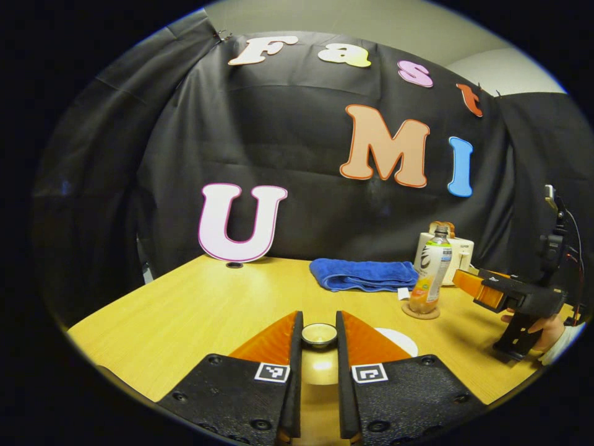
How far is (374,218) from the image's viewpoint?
2.170 feet

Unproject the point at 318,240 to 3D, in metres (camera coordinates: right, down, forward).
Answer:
(0.076, 0.068, 0.685)

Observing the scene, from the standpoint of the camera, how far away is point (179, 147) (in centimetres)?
56.7

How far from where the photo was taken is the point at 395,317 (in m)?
0.301

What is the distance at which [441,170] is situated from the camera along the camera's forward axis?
1.956 ft

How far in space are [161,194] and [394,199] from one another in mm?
809

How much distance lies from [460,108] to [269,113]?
852 millimetres

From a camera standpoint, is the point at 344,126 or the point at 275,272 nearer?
the point at 275,272

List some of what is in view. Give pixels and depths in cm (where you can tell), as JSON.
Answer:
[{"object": "water bottle", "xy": [431, 270]}, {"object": "teacup lid", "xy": [319, 334]}, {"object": "white saucer", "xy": [399, 339]}, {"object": "round coaster", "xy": [432, 313], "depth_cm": 28.6}]

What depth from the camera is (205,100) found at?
587 mm

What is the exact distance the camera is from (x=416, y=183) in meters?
0.613

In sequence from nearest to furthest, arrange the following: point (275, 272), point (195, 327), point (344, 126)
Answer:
point (195, 327) < point (275, 272) < point (344, 126)

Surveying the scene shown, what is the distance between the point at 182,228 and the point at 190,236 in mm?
46

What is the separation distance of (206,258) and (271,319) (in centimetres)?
40.8

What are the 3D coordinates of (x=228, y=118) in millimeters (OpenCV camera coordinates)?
(-271, -445, 620)

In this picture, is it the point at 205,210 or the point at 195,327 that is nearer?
the point at 195,327

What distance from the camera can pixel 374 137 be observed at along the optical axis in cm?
59.6

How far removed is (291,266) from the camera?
625 mm
